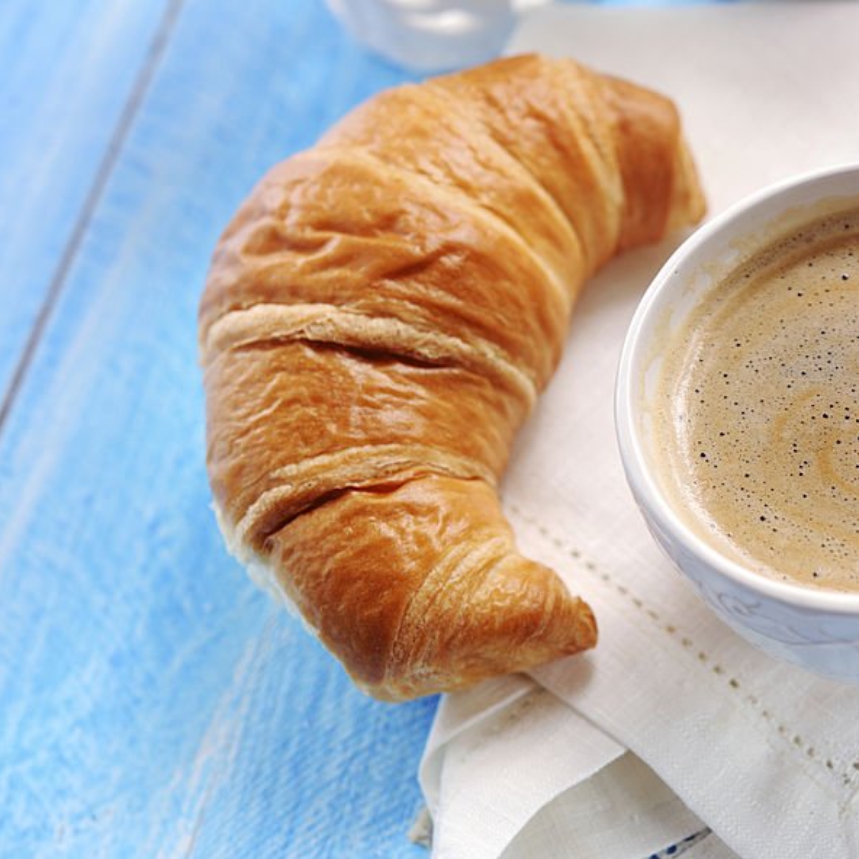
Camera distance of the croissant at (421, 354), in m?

0.390

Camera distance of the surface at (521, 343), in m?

0.398

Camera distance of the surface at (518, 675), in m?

0.386

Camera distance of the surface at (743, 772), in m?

0.373

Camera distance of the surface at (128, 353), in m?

0.447

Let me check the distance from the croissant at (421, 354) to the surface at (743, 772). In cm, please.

9.4

